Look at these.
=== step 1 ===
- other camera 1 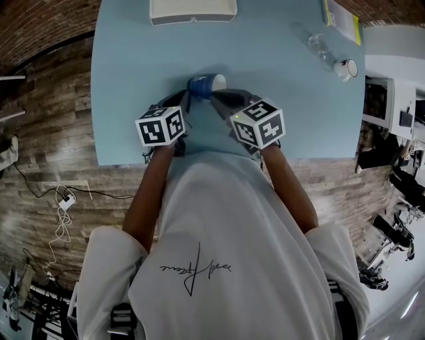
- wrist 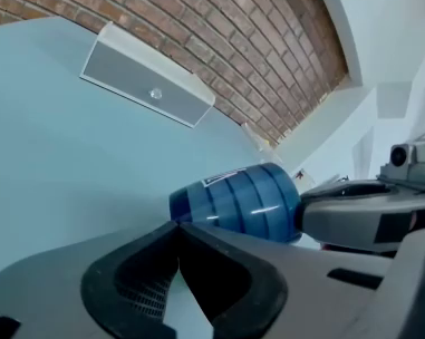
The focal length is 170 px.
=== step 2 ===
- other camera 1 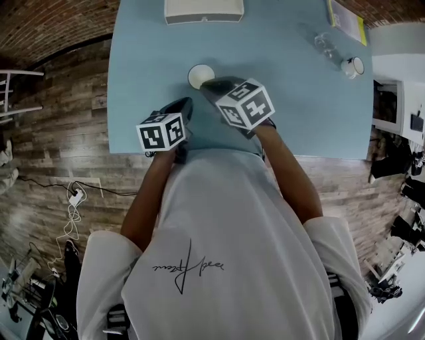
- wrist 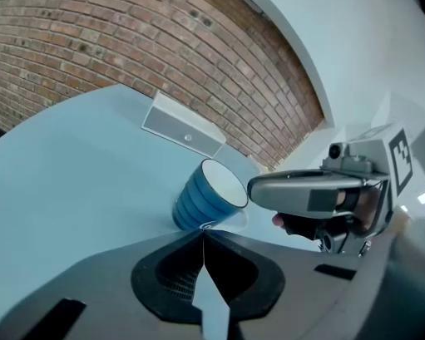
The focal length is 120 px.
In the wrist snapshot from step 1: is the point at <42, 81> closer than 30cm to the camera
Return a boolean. True
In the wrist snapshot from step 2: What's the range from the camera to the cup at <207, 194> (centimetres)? 12.4cm
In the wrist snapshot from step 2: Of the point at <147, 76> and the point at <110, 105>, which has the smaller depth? The point at <110, 105>
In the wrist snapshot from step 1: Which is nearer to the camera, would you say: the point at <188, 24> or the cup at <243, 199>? The cup at <243, 199>
